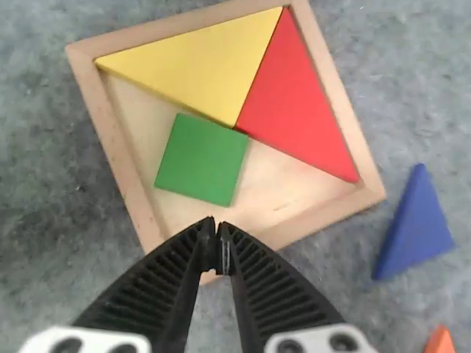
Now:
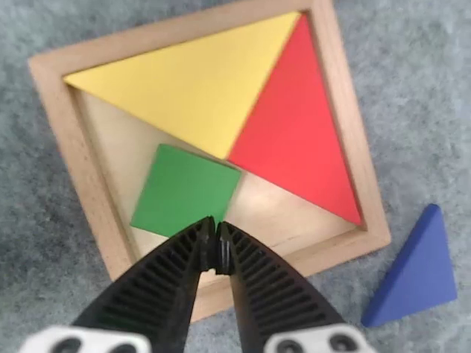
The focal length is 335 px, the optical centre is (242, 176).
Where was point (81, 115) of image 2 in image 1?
[108, 93]
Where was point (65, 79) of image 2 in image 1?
[96, 61]
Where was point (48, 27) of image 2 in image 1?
[78, 27]
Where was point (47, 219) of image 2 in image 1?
[76, 188]
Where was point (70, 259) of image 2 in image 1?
[98, 226]
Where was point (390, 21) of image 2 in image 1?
[357, 18]
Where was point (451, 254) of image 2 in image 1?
[442, 209]
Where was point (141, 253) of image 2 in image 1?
[163, 214]
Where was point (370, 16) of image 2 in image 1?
[339, 13]
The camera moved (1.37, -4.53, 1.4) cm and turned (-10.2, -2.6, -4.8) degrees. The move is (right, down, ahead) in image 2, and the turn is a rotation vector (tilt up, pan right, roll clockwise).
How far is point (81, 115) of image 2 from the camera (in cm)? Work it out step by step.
Match in image 1: (108, 93)
Lens distortion: small
With the camera's turn undone = (108, 93) rotated by (10.2, 2.6, 4.8) degrees = (127, 17)
Disparity in y = 17 - 115 = -98 px
Pixels from centre = 17 - 176 = -159 px
Depth = (focal length * move down - pixels from centre * move ahead) / disparity = (335 * (-4.53) - (-159) * 1.4) / (-98) = (-1517.55 - (-222.6)) / (-98) = -1294.95 / (-98) = 13.2 cm
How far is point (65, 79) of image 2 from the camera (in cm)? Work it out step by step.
Match in image 1: (96, 61)
Lens distortion: small
With the camera's turn undone = (96, 61) rotated by (10.2, 2.6, 4.8) degrees = (116, -20)
Disparity in y = -20 - 79 = -99 px
Pixels from centre = -20 - 176 = -196 px
Depth = (focal length * move down - pixels from centre * move ahead) / disparity = (335 * (-4.53) - (-196) * 1.4) / (-99) = (-1517.55 - (-274.4)) / (-99) = -1243.15 / (-99) = 12.6 cm
